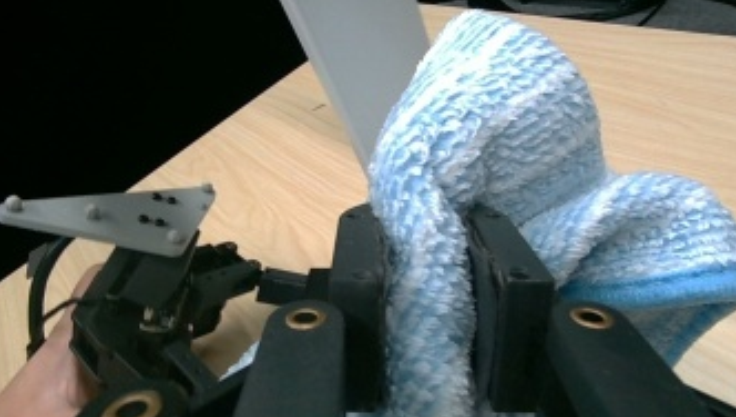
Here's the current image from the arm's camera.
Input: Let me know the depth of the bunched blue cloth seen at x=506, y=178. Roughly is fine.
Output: It's roughly 98 mm from the lens.
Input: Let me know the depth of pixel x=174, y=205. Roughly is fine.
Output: It's roughly 231 mm from the lens.
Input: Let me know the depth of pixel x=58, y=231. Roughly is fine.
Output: It's roughly 198 mm from the lens.
